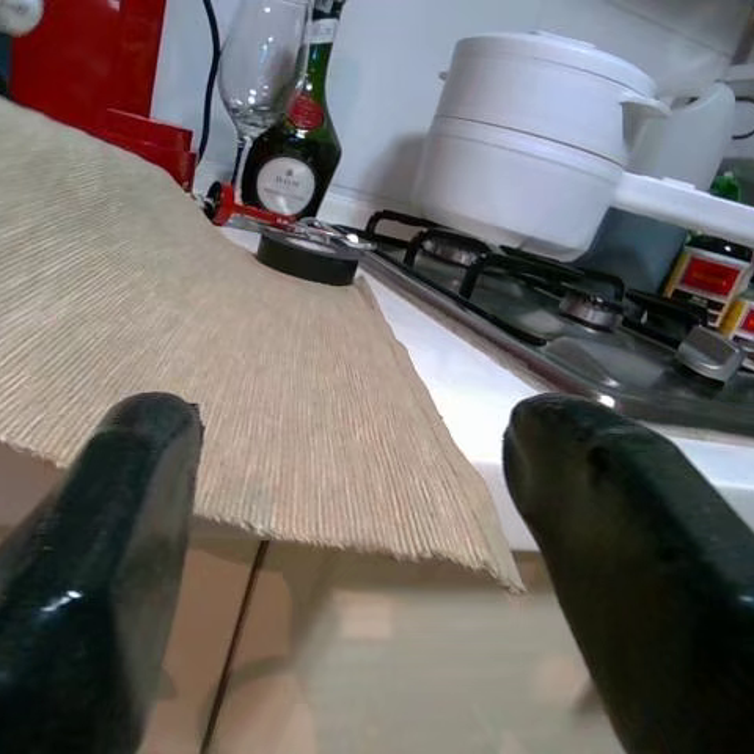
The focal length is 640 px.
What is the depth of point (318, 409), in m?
0.217
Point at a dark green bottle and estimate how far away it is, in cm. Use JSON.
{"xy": [296, 156], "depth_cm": 61.4}
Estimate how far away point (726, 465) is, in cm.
27.4
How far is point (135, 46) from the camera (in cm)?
47.6
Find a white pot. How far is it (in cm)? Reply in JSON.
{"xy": [553, 87], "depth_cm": 54.4}
